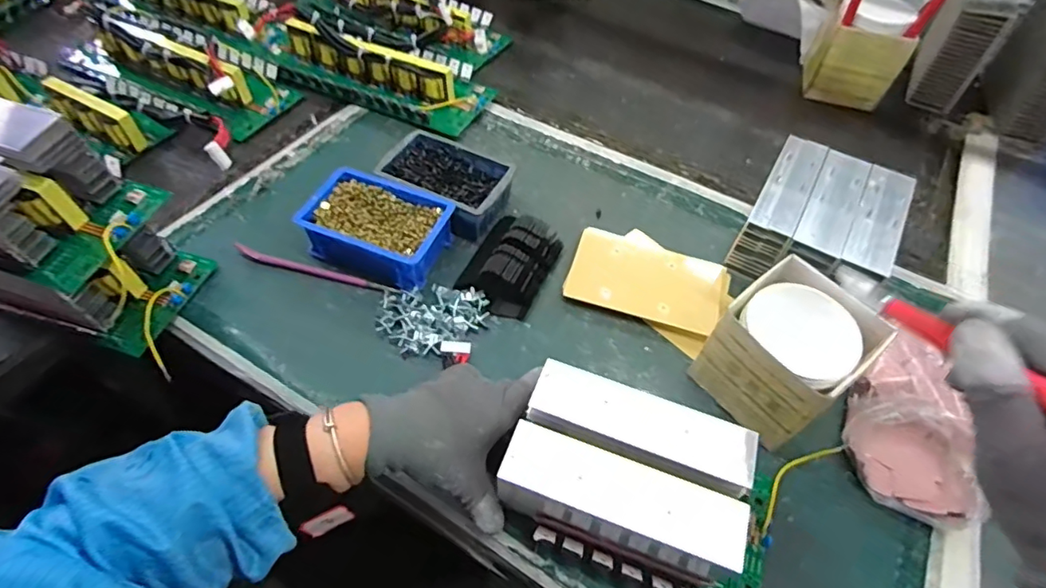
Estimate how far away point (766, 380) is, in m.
0.432
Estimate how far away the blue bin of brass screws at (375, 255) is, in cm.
58.5
